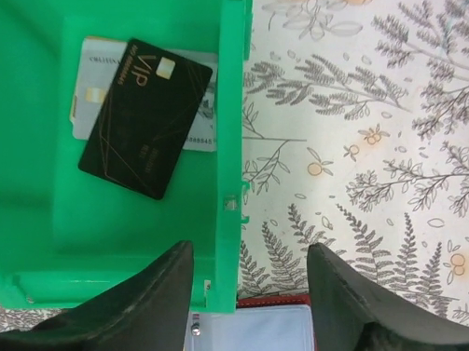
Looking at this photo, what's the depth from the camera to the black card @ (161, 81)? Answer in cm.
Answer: 23.9 cm.
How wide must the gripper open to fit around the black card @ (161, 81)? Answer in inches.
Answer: 2.1 in.
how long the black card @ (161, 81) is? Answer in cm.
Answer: 8.4 cm.
